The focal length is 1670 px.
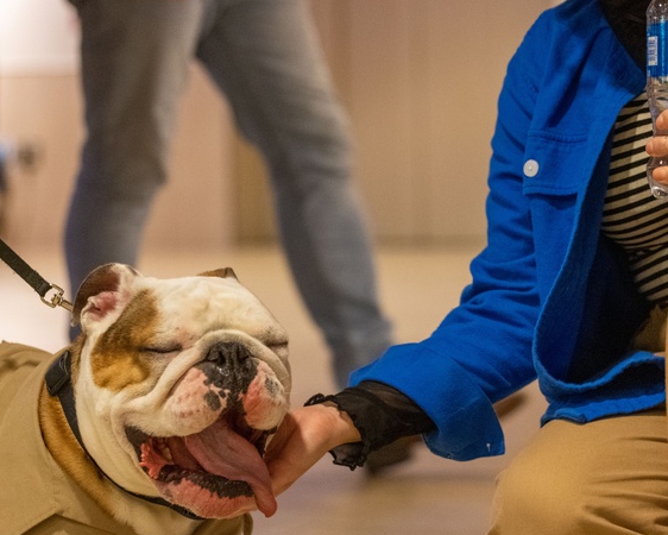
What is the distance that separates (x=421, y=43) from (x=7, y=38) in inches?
101

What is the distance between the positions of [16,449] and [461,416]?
0.54 m

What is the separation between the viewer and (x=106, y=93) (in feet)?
12.0

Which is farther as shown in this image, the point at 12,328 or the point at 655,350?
the point at 12,328

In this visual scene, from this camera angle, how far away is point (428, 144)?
9.40m

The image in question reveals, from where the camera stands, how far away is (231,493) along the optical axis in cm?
172

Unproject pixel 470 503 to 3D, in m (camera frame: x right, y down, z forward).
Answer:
(0.28, 0.48, 3.44)

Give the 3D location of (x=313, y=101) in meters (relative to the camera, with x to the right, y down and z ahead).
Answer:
(-0.05, -0.38, 3.77)

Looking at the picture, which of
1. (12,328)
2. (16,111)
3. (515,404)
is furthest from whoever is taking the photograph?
(16,111)

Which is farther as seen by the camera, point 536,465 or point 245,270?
point 245,270

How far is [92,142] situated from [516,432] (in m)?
1.28

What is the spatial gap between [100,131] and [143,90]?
0.46 ft

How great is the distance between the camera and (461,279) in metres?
7.65

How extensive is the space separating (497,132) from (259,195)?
7.58m

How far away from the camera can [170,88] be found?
12.0 ft

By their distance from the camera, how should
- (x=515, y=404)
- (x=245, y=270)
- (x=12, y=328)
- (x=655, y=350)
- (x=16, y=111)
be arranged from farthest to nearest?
(x=16, y=111) > (x=245, y=270) > (x=12, y=328) > (x=515, y=404) > (x=655, y=350)

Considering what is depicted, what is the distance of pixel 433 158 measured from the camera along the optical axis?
30.9 feet

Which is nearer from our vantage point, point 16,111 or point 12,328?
point 12,328

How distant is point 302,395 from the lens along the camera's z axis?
14.8ft

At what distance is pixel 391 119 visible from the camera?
30.9ft

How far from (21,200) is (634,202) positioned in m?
8.38

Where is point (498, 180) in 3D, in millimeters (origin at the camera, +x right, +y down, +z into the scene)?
(215, -114, 2187)

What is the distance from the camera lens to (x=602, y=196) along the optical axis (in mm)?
2027
